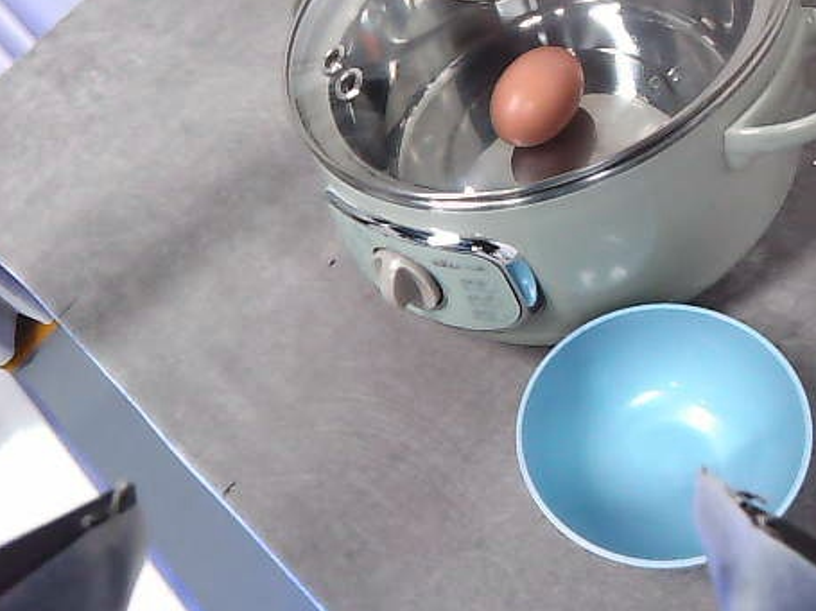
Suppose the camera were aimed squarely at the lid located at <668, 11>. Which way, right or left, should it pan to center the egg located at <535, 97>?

left

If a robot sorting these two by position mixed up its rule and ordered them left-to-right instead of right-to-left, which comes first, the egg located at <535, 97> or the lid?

the egg

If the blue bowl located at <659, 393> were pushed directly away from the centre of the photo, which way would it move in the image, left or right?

right

